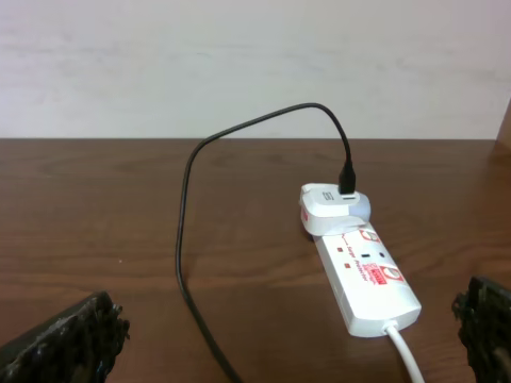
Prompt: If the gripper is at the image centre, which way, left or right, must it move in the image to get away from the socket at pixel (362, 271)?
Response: Left.

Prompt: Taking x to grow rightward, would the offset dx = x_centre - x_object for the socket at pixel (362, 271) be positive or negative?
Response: Negative.

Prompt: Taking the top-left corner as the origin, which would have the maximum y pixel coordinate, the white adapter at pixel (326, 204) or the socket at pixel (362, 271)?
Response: The socket.

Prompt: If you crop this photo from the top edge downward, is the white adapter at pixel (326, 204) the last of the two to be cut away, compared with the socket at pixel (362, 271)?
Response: No.

